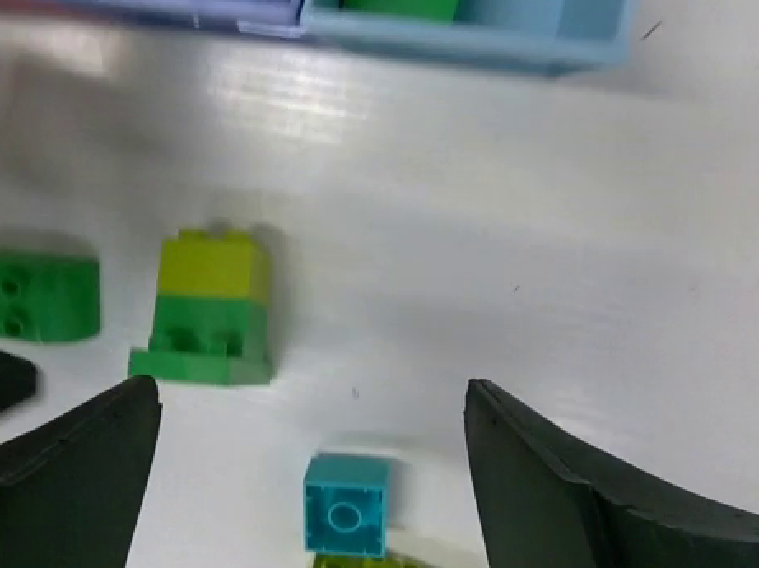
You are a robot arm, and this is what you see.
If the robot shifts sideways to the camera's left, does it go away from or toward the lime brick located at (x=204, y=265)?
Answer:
toward
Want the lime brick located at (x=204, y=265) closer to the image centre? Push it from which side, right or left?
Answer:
left
